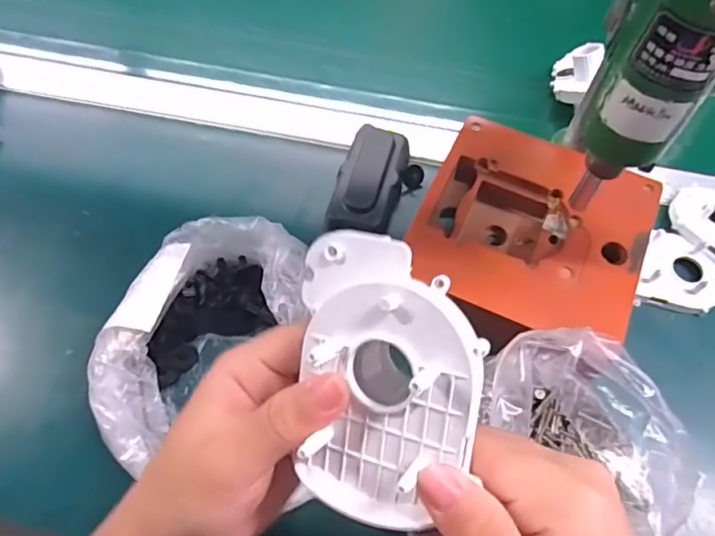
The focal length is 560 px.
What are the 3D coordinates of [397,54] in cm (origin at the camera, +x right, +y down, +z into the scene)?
(12.8, -65.9, 173.3)

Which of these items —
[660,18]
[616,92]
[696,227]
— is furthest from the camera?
[696,227]

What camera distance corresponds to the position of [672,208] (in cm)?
45.6

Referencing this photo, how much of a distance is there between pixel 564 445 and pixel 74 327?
347 millimetres

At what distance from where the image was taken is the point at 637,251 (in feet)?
1.210

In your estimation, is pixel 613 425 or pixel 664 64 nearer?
pixel 664 64

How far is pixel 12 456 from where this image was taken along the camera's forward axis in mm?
384

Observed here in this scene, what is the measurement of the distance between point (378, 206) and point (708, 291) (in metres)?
0.263

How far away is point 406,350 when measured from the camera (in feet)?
0.616

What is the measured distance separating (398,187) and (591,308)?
18.8 cm

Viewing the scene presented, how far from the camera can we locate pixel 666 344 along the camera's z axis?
1.360ft

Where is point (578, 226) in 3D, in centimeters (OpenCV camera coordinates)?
(15.3, -2.9, 38.5)

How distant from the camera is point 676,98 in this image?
0.242 m

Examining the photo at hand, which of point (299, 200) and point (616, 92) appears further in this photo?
point (299, 200)

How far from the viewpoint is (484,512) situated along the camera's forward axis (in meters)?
0.175

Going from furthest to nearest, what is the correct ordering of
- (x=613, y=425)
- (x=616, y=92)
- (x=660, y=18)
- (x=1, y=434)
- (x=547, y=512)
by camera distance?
(x=1, y=434) → (x=613, y=425) → (x=616, y=92) → (x=660, y=18) → (x=547, y=512)

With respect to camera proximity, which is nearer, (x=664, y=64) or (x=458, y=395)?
(x=458, y=395)

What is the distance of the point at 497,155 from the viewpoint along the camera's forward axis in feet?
1.346

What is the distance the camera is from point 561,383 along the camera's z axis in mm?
305

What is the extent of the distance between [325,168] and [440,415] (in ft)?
1.061

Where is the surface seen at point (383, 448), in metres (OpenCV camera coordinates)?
(0.009, 0.064, 0.198)

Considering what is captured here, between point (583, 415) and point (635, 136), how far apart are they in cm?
14.9

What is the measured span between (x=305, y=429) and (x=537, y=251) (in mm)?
242
